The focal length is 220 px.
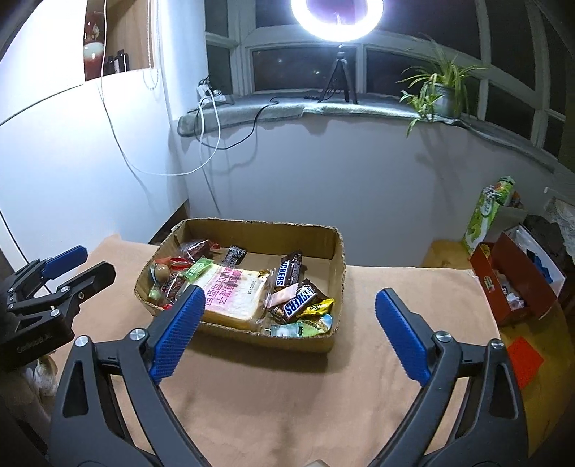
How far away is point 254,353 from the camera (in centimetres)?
23.8

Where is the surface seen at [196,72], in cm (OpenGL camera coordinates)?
(-36.8, 64.5, -66.8)

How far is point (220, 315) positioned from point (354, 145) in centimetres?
56.1

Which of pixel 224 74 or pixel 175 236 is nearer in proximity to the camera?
pixel 175 236

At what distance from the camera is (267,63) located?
1070mm

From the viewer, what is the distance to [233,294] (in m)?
0.259

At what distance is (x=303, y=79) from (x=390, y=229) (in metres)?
1.034

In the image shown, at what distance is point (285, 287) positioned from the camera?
0.274 m

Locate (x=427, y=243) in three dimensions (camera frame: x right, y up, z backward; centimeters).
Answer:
(53.9, -4.4, -74.0)

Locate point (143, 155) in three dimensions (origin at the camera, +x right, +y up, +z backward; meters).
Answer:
(-0.436, 0.233, -0.541)

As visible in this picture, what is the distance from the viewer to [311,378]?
21.0cm

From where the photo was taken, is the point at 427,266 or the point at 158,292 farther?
the point at 427,266

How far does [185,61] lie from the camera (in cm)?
58.3

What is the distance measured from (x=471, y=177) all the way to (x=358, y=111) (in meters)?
0.453

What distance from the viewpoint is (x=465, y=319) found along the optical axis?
0.753 ft

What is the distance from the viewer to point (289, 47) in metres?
0.983

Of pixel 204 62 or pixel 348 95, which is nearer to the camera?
pixel 348 95

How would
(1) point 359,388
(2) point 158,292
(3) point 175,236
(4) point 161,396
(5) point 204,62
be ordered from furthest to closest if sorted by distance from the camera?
(5) point 204,62
(3) point 175,236
(2) point 158,292
(1) point 359,388
(4) point 161,396

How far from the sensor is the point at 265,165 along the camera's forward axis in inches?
26.77

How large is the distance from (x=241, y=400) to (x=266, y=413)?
0.031 metres

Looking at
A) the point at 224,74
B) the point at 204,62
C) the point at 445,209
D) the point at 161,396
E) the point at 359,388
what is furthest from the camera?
the point at 224,74

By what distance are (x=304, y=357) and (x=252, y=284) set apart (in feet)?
0.363

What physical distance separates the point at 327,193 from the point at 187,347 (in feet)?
1.943
